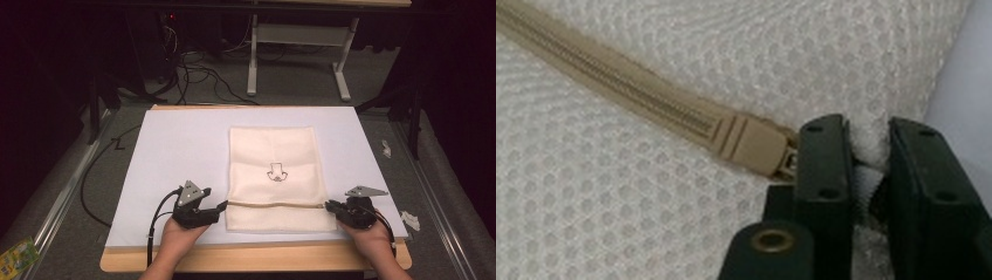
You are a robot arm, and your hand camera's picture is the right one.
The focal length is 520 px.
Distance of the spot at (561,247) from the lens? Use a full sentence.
By my estimate, the spot at (561,247) is 0.108 meters from the camera.
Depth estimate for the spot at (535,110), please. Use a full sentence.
The distance between the lens and the spot at (535,110) is 0.128 meters.
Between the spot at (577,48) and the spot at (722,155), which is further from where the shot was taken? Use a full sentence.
Depth comparison of the spot at (722,155) and the spot at (577,48): the farther is the spot at (577,48).
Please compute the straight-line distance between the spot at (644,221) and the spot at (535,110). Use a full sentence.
From the spot at (644,221) to the spot at (535,110) it is 0.043 meters.
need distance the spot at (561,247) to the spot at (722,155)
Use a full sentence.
The segment joining the spot at (561,247) and the spot at (722,155) has a length of 0.037 meters.
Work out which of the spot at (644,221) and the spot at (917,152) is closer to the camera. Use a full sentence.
Between the spot at (644,221) and the spot at (917,152), the one closer to the camera is the spot at (917,152).
